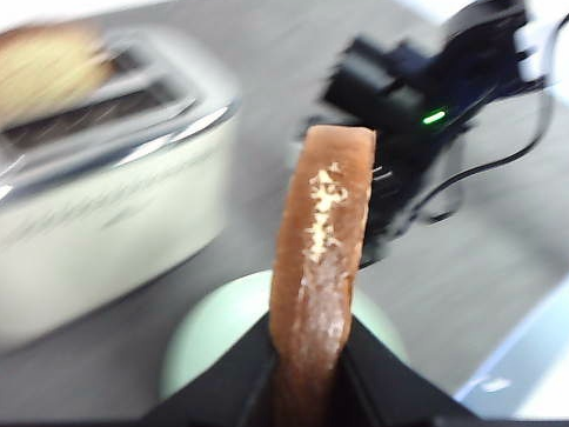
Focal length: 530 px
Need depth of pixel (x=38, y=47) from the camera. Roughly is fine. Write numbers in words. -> Sixteen inches.
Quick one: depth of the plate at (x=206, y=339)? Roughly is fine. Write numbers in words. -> Nineteen inches.
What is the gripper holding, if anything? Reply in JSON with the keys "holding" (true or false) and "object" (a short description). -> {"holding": true, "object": "brown item with a pale rough patch, seen edge-on"}
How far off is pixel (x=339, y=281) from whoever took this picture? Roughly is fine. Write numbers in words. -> Four inches.
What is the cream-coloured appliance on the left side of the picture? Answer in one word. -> Toaster
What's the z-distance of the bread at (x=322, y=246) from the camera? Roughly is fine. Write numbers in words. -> Four inches.
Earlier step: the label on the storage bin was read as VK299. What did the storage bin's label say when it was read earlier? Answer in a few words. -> VK299
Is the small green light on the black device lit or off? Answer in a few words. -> It is lit
